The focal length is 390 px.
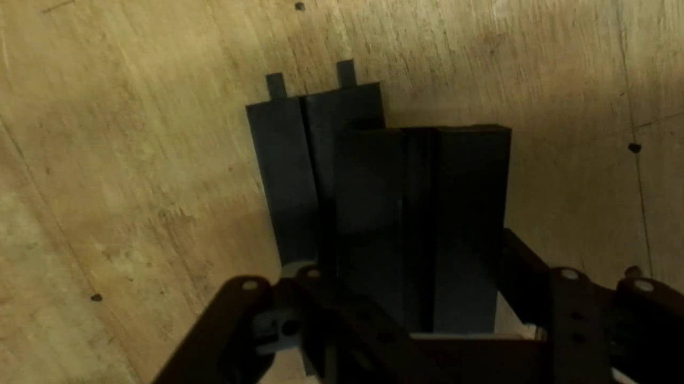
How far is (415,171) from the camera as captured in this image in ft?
0.50

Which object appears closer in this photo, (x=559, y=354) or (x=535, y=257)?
(x=559, y=354)

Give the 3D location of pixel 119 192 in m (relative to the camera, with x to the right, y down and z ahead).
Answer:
(-0.121, -0.001, 0.212)

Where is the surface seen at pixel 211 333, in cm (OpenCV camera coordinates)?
(-3.1, 3.3, 9.3)

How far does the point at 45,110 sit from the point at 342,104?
0.15 m

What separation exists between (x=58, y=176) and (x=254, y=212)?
10.6 centimetres

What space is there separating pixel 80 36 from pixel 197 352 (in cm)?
18.1

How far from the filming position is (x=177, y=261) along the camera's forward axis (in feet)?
0.73

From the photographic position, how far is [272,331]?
112 mm

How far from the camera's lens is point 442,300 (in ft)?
0.52

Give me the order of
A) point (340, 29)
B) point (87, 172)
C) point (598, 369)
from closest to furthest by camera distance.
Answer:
point (598, 369), point (340, 29), point (87, 172)

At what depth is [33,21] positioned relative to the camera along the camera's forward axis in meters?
0.19

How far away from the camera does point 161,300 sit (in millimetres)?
228

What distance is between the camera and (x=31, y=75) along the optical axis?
0.20 meters

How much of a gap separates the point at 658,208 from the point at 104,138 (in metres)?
0.29

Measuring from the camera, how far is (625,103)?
19.3cm

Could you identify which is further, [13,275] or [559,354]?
[13,275]

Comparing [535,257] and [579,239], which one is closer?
[535,257]

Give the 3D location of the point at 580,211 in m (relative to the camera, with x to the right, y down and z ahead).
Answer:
(0.125, 0.009, 0.208)

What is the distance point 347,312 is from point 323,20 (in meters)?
0.14

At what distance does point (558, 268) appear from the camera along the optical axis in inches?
5.02

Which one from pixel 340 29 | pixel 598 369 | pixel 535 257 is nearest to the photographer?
pixel 598 369

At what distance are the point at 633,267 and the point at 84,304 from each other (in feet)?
1.03
